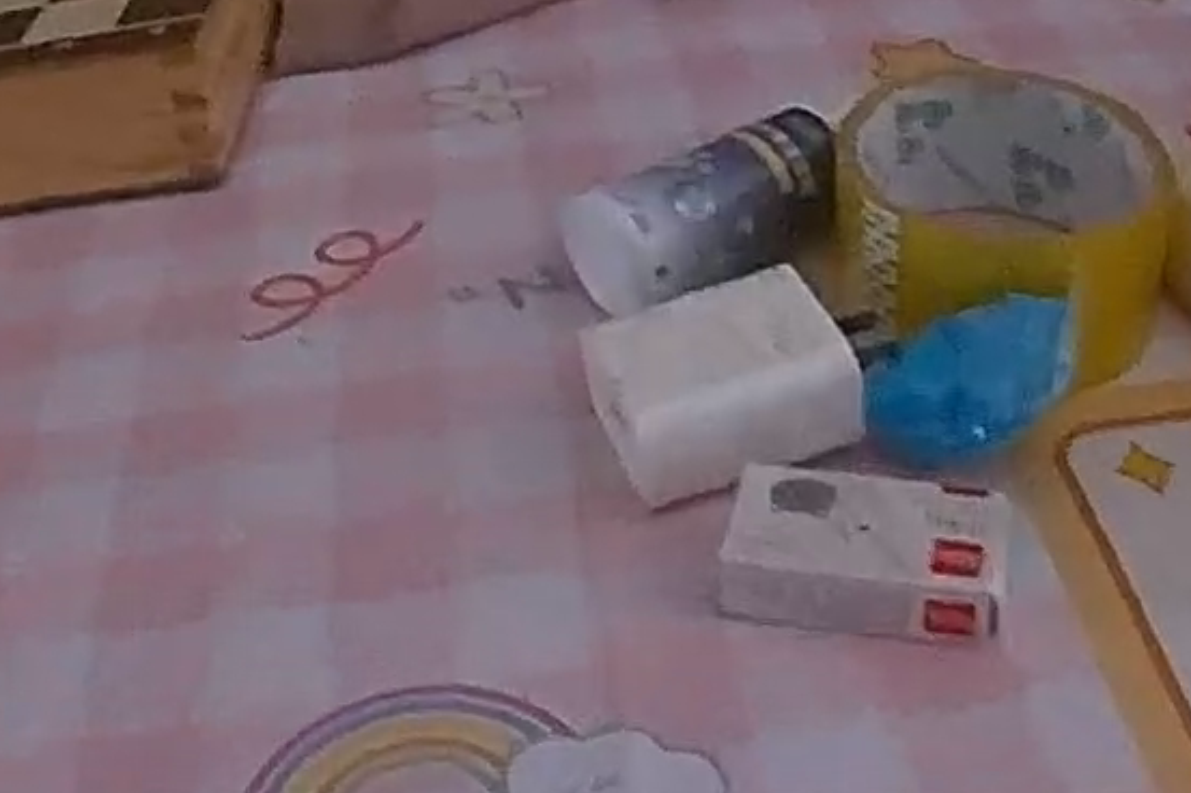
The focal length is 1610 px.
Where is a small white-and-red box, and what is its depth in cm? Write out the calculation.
Pixel: (871, 550)
Edge pixels: (725, 540), (1006, 568)
Size in pixels = sqrt((1006 - 725)**2 + (568 - 540)**2) = 282 px
True size ~ 5.6 cm
Depth = focal length * true size / size in pixels = 1610 * 5.6 / 282 = 32.0 cm
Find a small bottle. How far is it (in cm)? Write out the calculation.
Pixel: (698, 212)
Edge pixels: (573, 269), (831, 167)
Size in pixels = sqrt((831 - 573)**2 + (269 - 167)**2) = 277 px
True size ~ 7.2 cm
Depth = focal length * true size / size in pixels = 1610 * 7.2 / 277 = 41.8 cm
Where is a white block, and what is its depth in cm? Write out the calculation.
Pixel: (720, 384)
Edge pixels: (600, 427), (852, 345)
Size in pixels = sqrt((852 - 600)**2 + (427 - 345)**2) = 265 px
True size ~ 5.7 cm
Depth = focal length * true size / size in pixels = 1610 * 5.7 / 265 = 34.6 cm
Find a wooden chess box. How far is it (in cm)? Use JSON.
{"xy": [63, 29], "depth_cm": 45.5}
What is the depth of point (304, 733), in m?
0.306
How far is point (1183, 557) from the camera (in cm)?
33.5
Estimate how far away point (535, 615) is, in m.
0.329
